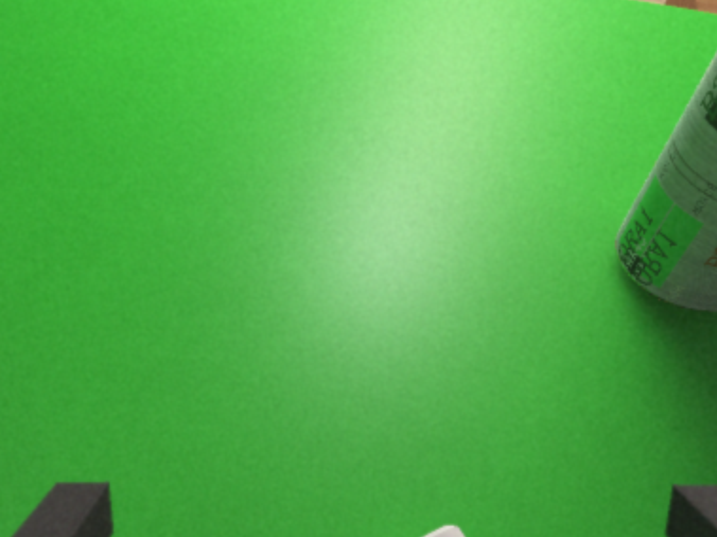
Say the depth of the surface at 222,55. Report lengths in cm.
The depth is 42 cm.
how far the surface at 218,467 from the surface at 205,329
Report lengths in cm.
Looks like 7 cm.
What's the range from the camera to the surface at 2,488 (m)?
Roughly 0.22 m from the viewpoint.
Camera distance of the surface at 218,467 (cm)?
Roughly 23 cm.
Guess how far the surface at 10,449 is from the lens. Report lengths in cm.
Roughly 23 cm.
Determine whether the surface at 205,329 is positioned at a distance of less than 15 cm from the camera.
nope
